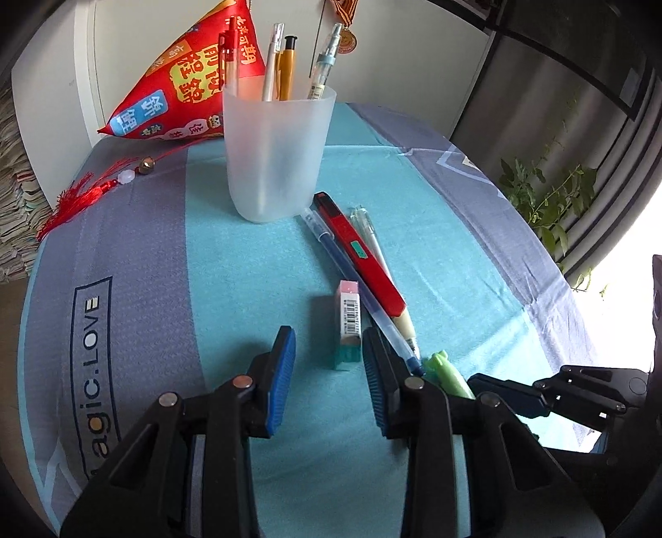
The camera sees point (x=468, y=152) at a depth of 73.9 centimeters.
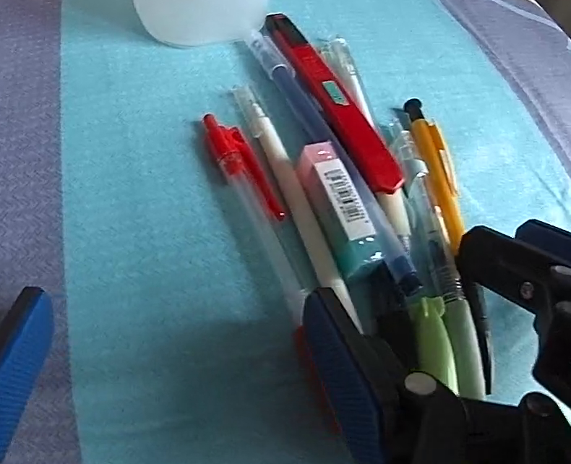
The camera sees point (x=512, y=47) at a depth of 26.7 centimeters.
